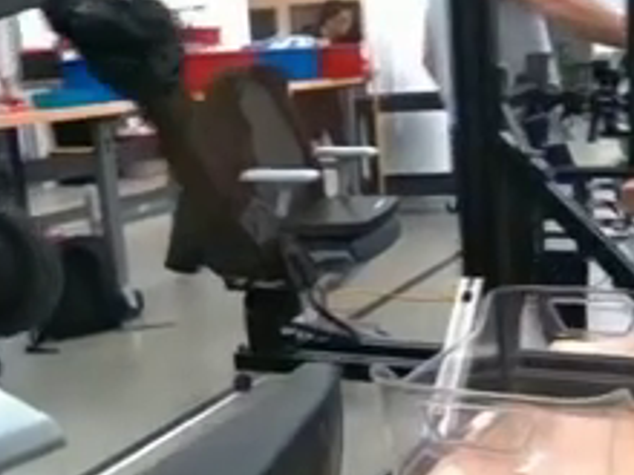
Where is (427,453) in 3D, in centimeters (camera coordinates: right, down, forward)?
(7.6, 14.5, 62.5)

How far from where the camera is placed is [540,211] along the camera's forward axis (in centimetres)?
81.6

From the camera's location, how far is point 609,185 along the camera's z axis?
207.6 centimetres

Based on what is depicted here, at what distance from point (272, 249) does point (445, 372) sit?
248 millimetres

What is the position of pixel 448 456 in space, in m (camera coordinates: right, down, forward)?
(0.088, 0.145, 0.613)

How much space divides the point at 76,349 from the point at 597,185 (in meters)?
2.57

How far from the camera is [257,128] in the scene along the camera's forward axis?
10.843 feet

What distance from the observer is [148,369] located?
143.84 inches

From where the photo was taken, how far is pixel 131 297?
418.2cm

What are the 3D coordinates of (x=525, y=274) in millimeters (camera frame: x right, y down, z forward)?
(188, 33, 819)

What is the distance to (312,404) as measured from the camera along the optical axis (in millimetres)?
94

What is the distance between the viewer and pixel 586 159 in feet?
7.48

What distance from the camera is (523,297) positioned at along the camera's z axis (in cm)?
80.4

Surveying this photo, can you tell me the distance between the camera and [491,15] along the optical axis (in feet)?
2.59

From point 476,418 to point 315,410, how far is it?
20.72 inches
